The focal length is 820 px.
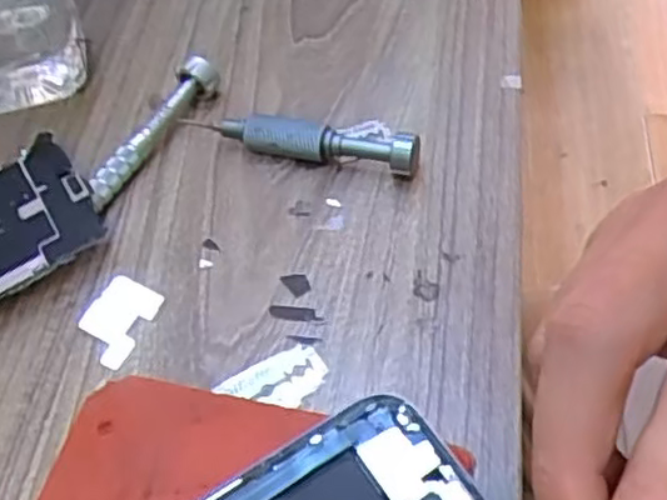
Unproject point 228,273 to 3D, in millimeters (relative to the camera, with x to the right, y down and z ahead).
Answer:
(-41, 9, 322)

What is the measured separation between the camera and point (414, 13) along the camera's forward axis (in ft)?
1.332

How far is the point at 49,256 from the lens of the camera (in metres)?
0.319

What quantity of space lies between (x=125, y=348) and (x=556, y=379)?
17.2 cm

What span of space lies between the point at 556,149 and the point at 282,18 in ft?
3.541

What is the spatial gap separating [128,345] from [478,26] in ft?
0.722

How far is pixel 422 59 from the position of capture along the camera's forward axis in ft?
1.248

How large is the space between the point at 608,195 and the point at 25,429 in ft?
3.736

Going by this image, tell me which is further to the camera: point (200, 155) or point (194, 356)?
point (200, 155)

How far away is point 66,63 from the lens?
39.3 cm

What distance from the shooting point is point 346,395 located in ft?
0.930

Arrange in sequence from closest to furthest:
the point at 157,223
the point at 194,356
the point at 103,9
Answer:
the point at 194,356 < the point at 157,223 < the point at 103,9

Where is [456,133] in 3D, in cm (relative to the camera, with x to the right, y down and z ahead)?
(5.2, -5.0, 35.0)

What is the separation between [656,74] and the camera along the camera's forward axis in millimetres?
1425

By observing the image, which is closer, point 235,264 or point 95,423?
point 95,423

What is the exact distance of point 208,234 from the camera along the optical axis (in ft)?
1.094

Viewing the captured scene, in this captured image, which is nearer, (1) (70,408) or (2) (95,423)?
(2) (95,423)

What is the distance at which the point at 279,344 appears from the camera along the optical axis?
0.298 m

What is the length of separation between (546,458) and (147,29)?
0.323 metres

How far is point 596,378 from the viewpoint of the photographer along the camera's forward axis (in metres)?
0.184

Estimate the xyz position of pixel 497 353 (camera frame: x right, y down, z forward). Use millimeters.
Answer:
(57, 36, 285)

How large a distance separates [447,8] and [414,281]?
0.163 metres

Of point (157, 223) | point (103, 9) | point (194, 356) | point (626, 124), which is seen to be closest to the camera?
point (194, 356)
